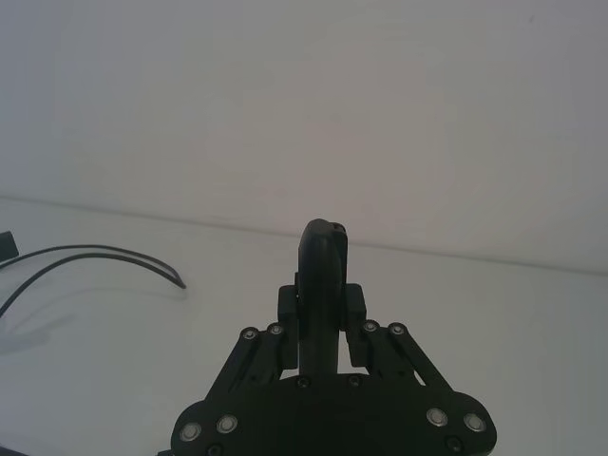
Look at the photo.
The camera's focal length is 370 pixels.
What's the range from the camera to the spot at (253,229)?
Roughly 23 inches
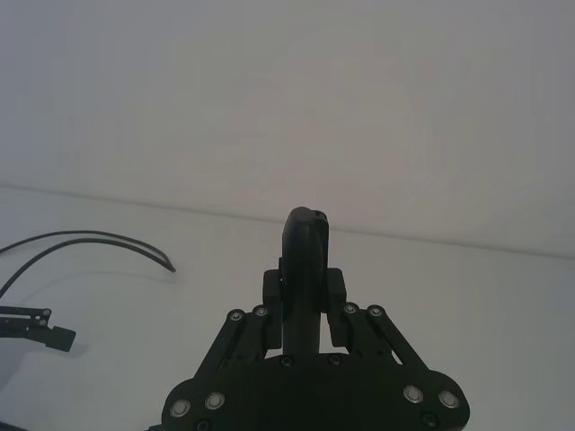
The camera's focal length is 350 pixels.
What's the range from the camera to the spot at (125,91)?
Roughly 22 inches
